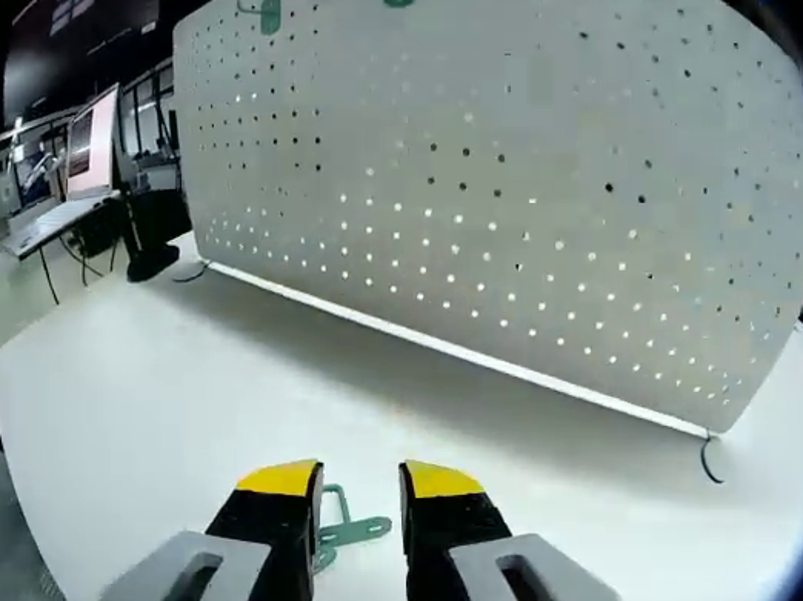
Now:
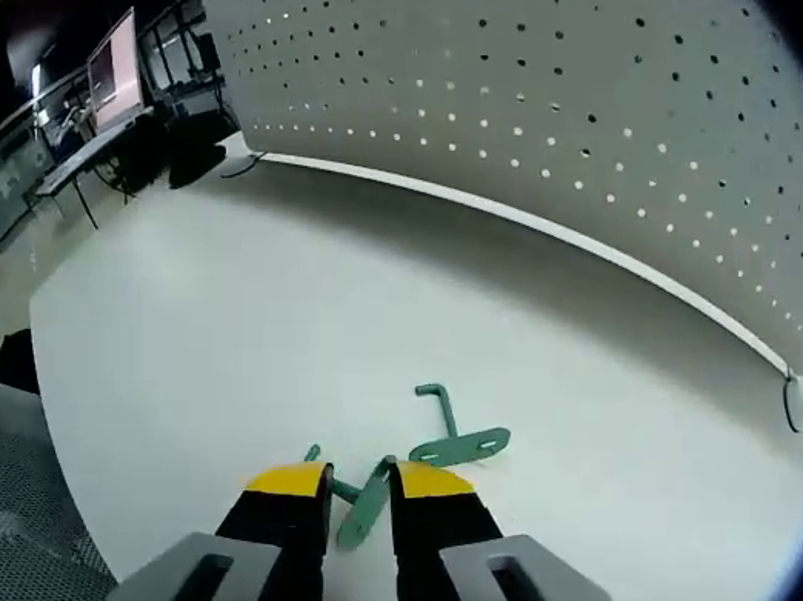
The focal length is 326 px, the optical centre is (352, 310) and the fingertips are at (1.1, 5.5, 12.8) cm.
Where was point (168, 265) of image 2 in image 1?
[124, 359]
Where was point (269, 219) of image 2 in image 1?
[212, 330]
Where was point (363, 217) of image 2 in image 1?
[291, 341]
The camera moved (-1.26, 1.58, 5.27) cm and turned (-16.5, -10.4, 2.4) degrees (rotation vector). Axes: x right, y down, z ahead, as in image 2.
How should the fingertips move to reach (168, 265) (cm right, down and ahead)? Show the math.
Same point in image 1: (124, 359)
Lens distortion: too large to triangulate
Estimated depth ~ 26.9 cm
Right of the camera ~ -17.2 cm
Down from the camera ~ -4.2 cm
Offset = (right, down, depth) - fingertips = (-17.2, -4.2, 26.9) - (1.1, 5.5, 12.8) = (-18.3, -9.7, 14.1) cm
Would the fingertips close on that exact spot? no
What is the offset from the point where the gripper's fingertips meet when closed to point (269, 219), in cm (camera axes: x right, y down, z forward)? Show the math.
Same point in image 1: (212, 330)
Lens distortion: too large to triangulate
Estimated depth ~ 28.6 cm
Right of the camera ~ -7.6 cm
Down from the camera ~ -8.4 cm
Offset = (right, down, depth) - fingertips = (-7.6, -8.4, 28.6) - (1.1, 5.5, 12.8) = (-8.7, -13.9, 15.8) cm
Would the fingertips close on that exact spot? no
